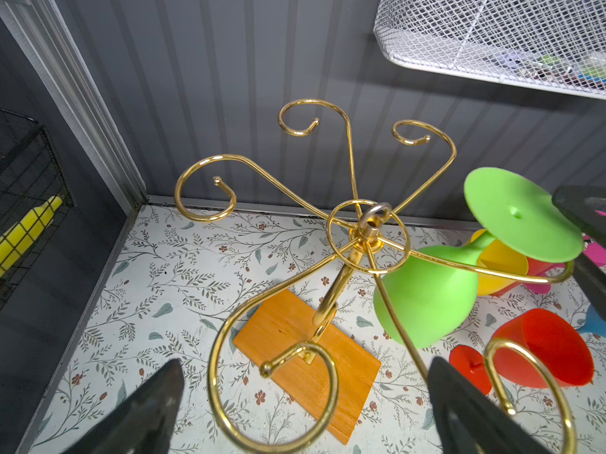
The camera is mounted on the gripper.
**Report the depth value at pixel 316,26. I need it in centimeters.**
About 34.8 cm

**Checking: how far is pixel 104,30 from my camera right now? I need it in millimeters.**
About 352 mm

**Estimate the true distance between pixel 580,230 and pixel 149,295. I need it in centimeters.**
About 54.0 cm

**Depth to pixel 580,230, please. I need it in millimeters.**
About 158 mm

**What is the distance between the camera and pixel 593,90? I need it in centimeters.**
About 27.9 cm

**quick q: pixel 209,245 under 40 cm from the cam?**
Nope

